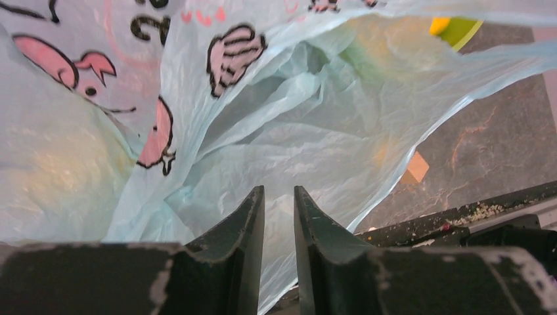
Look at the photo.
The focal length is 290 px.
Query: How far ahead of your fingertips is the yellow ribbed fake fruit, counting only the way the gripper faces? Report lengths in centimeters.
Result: 30.5 cm
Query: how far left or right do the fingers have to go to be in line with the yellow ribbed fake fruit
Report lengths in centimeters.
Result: right: 22.1 cm
